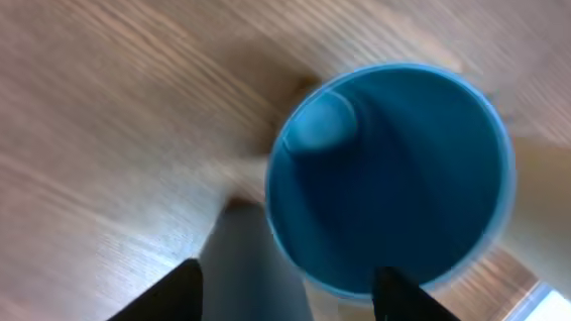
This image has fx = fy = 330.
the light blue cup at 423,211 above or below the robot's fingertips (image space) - above
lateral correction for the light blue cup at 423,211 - right
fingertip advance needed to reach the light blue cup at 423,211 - 0.07 m
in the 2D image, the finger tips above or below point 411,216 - below
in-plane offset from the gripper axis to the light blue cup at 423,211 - right: 0.07 m, then down: 0.03 m
